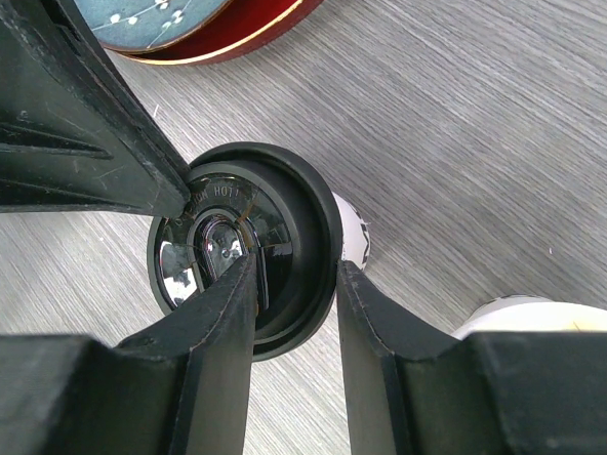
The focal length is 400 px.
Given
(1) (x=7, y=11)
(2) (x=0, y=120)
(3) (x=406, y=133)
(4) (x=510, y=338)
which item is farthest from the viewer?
(3) (x=406, y=133)

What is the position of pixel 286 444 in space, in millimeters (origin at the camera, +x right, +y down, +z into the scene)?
(-12, 148, 274)

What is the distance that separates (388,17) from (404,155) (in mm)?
89

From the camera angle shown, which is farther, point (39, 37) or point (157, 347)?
point (39, 37)

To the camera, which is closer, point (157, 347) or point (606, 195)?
point (157, 347)

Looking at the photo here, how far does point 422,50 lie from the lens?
9.52 inches

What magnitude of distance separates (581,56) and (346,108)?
13.1 centimetres

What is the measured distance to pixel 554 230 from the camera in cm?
21.5

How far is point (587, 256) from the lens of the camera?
20.9 cm

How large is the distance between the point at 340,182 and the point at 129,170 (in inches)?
5.89

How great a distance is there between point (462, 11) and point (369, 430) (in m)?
0.241

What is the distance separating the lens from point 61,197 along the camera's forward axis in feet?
0.449

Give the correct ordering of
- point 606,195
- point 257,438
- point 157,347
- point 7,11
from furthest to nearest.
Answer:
point 257,438, point 606,195, point 7,11, point 157,347

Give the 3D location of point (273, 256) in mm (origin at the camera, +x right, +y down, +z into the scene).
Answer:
(-11, 11, 147)

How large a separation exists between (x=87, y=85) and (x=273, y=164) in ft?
0.220

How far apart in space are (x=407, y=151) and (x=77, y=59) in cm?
18.3

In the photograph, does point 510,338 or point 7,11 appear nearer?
point 510,338

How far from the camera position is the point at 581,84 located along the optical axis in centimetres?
21.0

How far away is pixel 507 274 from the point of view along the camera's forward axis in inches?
8.79

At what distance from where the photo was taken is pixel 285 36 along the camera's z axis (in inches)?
10.93

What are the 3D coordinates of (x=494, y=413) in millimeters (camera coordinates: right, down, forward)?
(17, 17, 37)

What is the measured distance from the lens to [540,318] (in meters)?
0.122

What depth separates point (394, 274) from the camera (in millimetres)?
248
